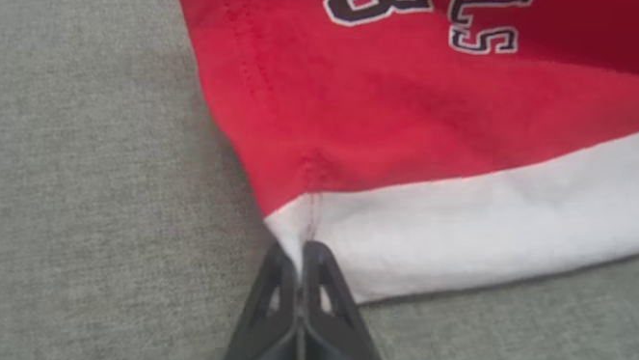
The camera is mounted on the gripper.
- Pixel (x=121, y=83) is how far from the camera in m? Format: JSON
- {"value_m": 0.150}
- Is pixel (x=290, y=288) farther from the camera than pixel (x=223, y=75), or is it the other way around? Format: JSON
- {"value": "pixel (x=223, y=75)"}
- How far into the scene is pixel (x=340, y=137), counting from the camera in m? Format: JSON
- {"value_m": 0.126}
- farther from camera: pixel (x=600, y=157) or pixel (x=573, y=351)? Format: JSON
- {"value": "pixel (x=600, y=157)"}
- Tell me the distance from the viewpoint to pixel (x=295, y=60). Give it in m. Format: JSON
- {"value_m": 0.131}
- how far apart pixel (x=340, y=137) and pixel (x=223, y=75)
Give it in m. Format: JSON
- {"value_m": 0.036}
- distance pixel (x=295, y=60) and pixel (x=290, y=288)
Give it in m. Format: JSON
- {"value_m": 0.067}
